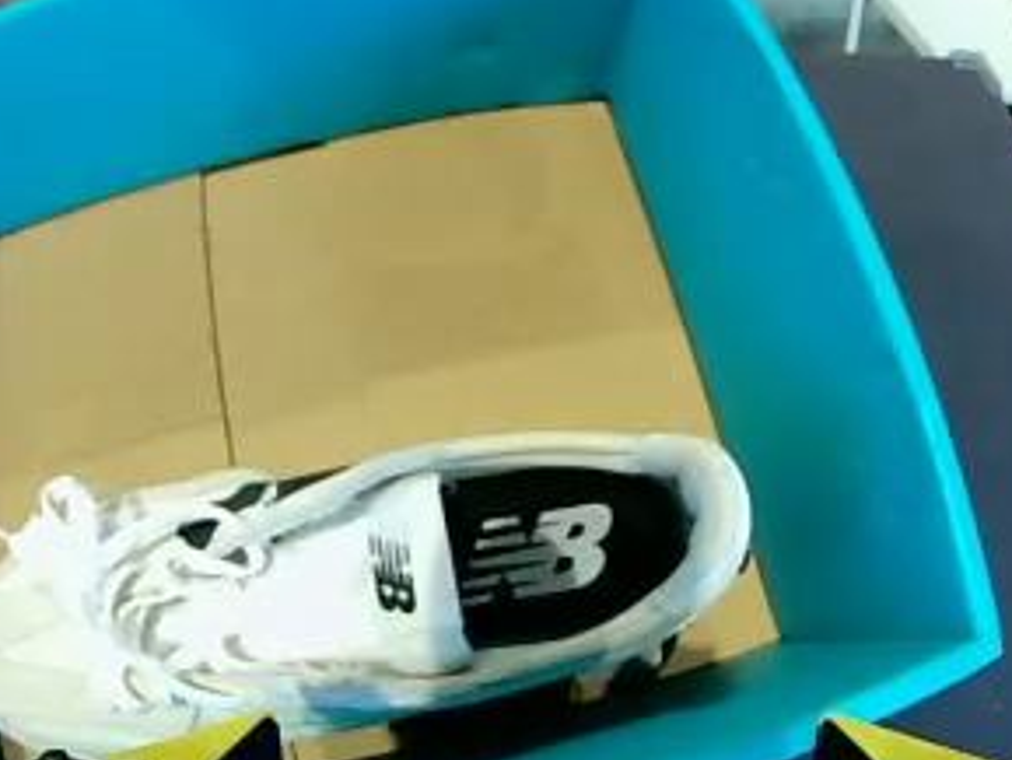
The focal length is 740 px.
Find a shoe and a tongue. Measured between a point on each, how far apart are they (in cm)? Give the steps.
Shoe: pixel (442, 576), depth ≈ 18.7 cm
Tongue: pixel (355, 593), depth ≈ 19.0 cm
Gap across the image ≈ 2.5 cm
Depth gap = 19.0 - 18.7 = 0.3 cm
Total distance = sqrt(gap across the image^2 + depth gap^2) = sqrt(2.5^2 + 0.3^2) = 2.5 cm
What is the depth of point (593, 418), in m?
0.318
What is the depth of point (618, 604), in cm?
25.4
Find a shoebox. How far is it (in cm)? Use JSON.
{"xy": [506, 173], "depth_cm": 33.8}
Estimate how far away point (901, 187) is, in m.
0.386
